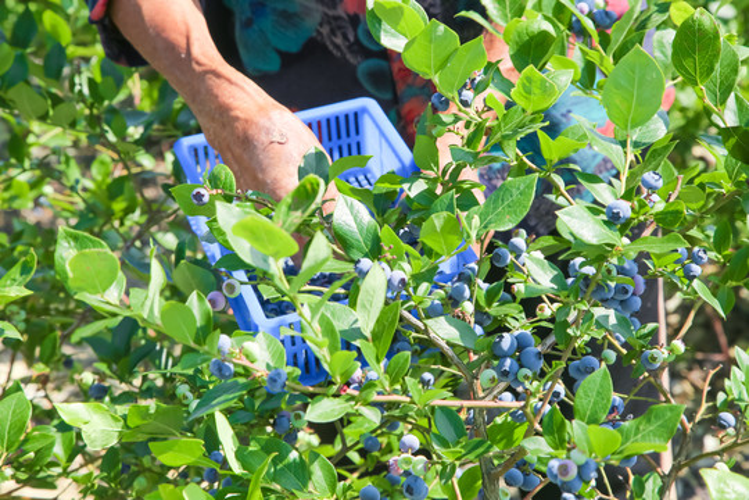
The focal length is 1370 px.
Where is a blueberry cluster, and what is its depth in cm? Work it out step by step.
Position in the image: (612, 288)
Opposite edges: (570, 261), (641, 306)
Apparent size = √((641 - 570)² + (306 - 261)²) = 84 px
Physical size ≈ 5.6 cm
Distance = focal length · physical size / apparent size = 1370 · 5.6 / 84 = 91.3 cm
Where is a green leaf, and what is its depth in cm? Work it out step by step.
Position in the image: (634, 90)
Opposite edges: (623, 129), (644, 50)
Apparent size = √((644 - 623)² + (129 - 50)²) = 82 px
Physical size ≈ 4.9 cm
Distance = focal length · physical size / apparent size = 1370 · 4.9 / 82 = 81.9 cm
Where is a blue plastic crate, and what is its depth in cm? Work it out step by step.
Position in the image: (339, 142)
Opposite edges: (244, 328), (366, 97)
Apparent size = √((366 - 244)² + (328 - 97)²) = 261 px
Physical size ≈ 25.5 cm
Distance = focal length · physical size / apparent size = 1370 · 25.5 / 261 = 133.9 cm
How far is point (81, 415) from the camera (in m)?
0.907
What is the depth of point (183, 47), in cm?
122.6
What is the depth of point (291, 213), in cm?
74.0
